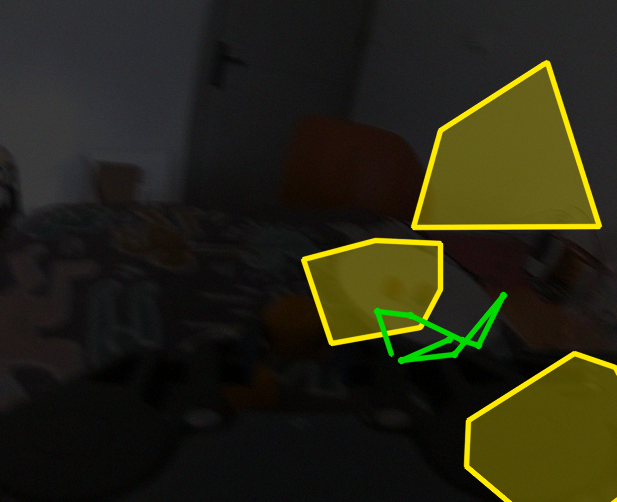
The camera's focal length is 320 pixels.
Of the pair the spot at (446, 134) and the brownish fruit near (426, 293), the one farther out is the spot at (446, 134).
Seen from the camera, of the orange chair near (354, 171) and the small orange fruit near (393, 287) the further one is the orange chair.
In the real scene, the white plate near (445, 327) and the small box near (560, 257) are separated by 54.9cm, point to point.
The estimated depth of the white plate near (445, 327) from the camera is 35.1cm.
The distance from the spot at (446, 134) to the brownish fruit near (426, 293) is 98.7cm.
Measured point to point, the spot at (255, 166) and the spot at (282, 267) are 143.9cm apart.
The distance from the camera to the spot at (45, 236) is 32.2cm.
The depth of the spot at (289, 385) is 24.7cm.
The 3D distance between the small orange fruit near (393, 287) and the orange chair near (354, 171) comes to 57.6cm.
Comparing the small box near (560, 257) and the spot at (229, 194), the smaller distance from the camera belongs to the small box near (560, 257).
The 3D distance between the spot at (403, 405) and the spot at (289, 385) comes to 20.0cm.
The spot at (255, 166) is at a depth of 172.9cm.
